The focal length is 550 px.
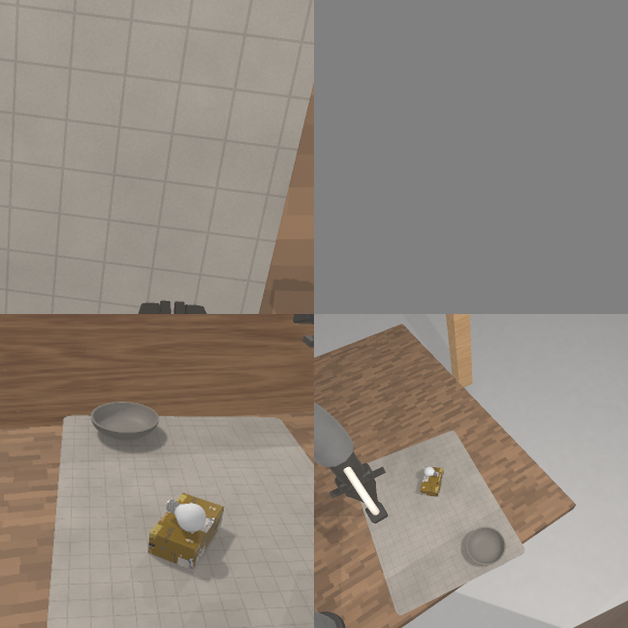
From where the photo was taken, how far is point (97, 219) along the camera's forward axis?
8.19 inches

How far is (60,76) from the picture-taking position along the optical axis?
0.612 ft

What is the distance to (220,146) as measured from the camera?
0.195 metres

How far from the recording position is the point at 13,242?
0.698 ft

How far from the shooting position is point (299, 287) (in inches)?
8.59

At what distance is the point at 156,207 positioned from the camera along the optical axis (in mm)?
205

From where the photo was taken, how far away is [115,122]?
0.193m

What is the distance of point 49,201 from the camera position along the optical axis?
8.09 inches

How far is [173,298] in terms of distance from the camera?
221 mm
